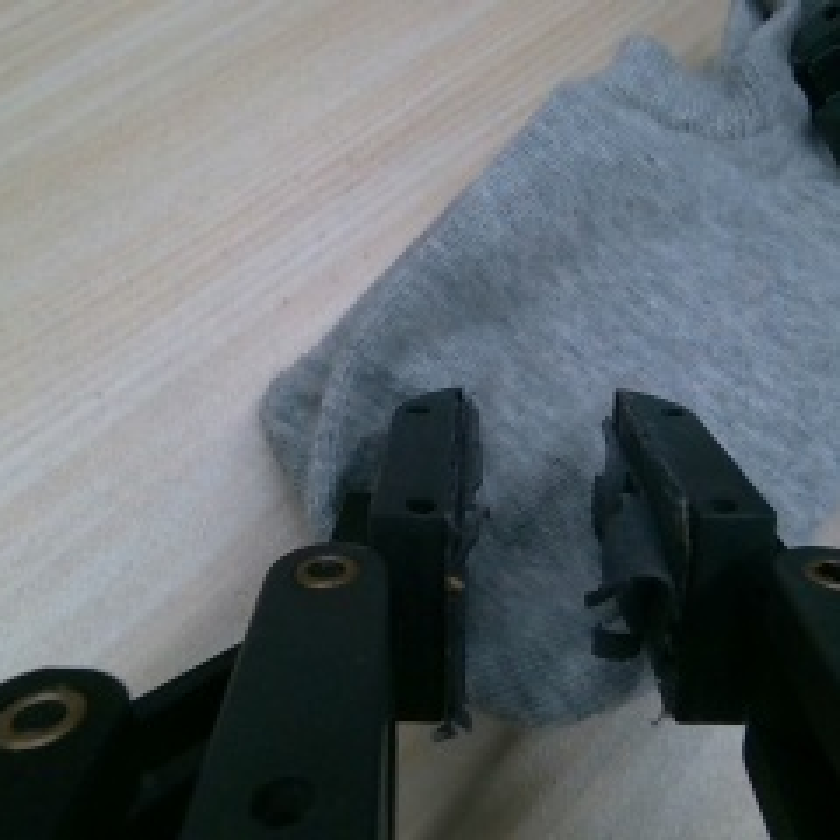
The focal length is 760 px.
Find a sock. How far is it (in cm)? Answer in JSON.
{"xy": [680, 264], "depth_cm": 14.1}
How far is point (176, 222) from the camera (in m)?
0.138
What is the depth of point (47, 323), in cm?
12.6
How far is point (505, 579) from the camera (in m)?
0.097
